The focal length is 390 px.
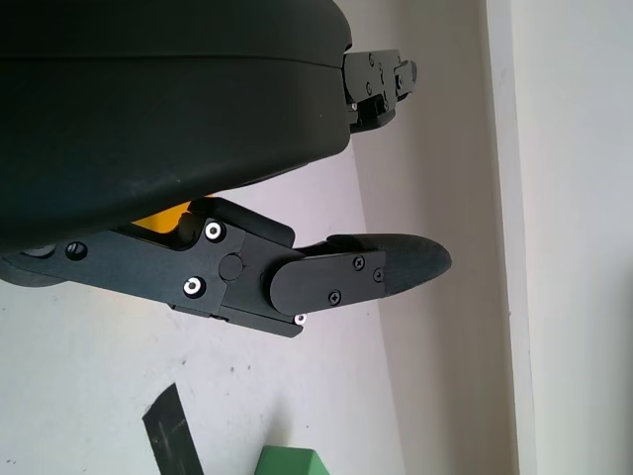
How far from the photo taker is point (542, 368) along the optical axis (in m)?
0.59

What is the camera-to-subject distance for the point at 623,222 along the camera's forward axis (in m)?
0.49

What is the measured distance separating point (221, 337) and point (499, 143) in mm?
433

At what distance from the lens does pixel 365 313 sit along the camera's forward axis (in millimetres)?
585

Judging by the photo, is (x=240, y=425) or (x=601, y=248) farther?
(x=601, y=248)

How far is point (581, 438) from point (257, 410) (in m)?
0.58

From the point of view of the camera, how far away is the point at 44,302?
0.536 ft

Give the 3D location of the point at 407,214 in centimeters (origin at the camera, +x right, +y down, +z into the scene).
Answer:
(14.1, -3.0, 59.5)

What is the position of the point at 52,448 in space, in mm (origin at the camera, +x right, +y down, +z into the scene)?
(-112, 92, 164)

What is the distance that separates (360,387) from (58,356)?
44.5 cm

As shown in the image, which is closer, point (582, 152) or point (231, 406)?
point (231, 406)

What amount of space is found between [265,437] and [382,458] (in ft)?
1.32

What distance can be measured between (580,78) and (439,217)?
0.787ft

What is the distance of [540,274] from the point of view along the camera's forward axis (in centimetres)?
54.8

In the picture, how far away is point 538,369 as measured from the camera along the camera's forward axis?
23.34 inches

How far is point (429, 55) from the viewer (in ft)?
1.70

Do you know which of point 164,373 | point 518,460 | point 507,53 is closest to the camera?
point 164,373

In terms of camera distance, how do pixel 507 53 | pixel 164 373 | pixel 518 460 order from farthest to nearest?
pixel 518 460 > pixel 507 53 > pixel 164 373

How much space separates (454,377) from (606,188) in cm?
37.1

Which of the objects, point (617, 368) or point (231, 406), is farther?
point (617, 368)

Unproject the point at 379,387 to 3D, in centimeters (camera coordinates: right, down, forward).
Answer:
(10.4, 25.1, 63.2)

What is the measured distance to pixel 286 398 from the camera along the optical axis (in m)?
0.35

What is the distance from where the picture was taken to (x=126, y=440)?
0.20 m
